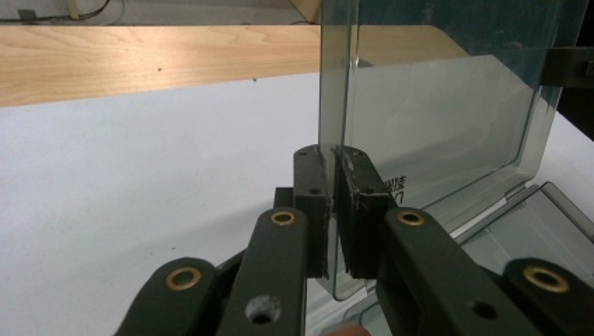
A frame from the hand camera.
What is the true 3D distance from point (87, 93) to the lid at (450, 105) (inches)?
9.2in or so.
What's the range from the camera to point (123, 22) (inches)?
Roughly 51.1in.
How far off is the lid at (450, 105) from whoever took this picture (inches)?
Roughly 6.9in.
Between point (561, 155) and point (388, 171), which is nearer the lens?
The closer one is point (388, 171).
closest to cam between point (64, 249) and point (42, 121)?
It's point (64, 249).
